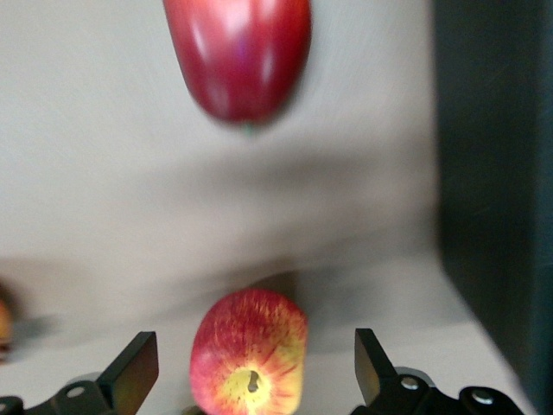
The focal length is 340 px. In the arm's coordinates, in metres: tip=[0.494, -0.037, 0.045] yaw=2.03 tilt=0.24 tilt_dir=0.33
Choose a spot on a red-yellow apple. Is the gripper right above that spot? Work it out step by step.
Red-yellow apple: pixel (248, 349)
Spot straight below the gripper: (261, 314)
Error right in the picture: about -0.006 m
Error up in the picture: about -0.010 m
Picture right, in the arm's axes = (cos(yaw), sin(yaw)) = (cos(2.03), sin(2.03)) = (-0.443, 0.896)
Picture up, in the arm's axes = (-sin(yaw), cos(yaw)) = (-0.896, -0.443)
Move = error right * picture right + error up * picture up = -0.006 * (-0.443, 0.896) + (-0.010) * (-0.896, -0.443) = (0.012, -0.001) m
Target = tip + move = (0.494, -0.037) + (0.012, -0.001) = (0.506, -0.038) m
Length of the move = sqrt(0.012^2 + (-0.001)^2) = 0.012 m
Lined up (within 0.02 m)? 0.012 < 0.02, so yes
